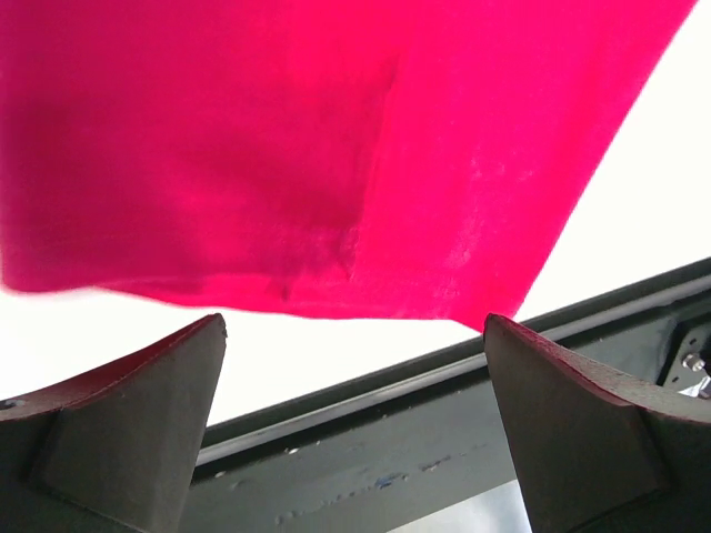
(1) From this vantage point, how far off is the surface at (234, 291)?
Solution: approx. 0.170 metres
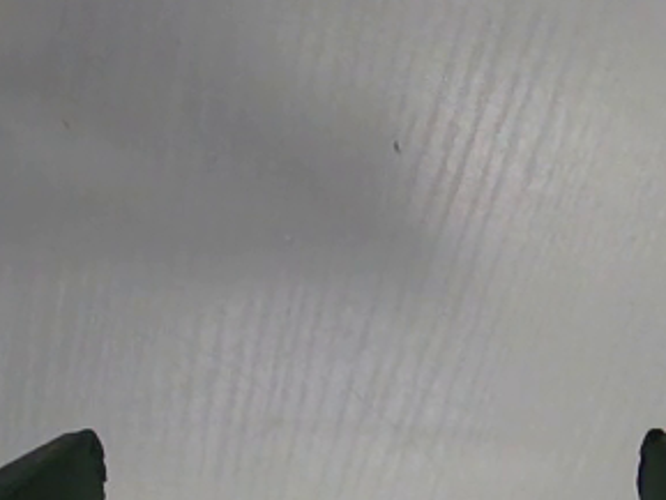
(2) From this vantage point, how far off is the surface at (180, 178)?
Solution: approx. 0.193 metres
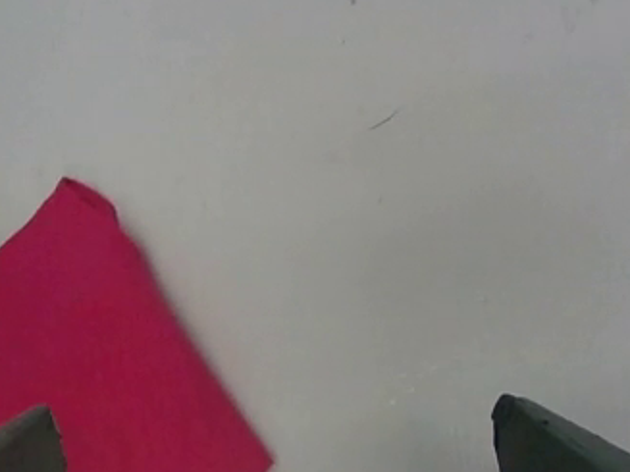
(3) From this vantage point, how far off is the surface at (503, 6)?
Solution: approx. 0.341 metres
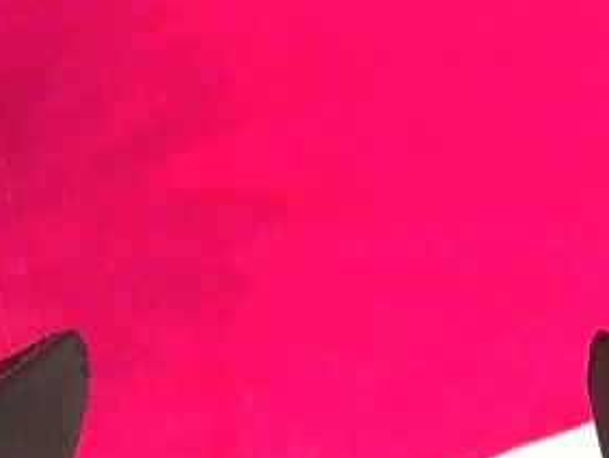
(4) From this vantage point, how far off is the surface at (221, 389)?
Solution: approx. 0.217 metres
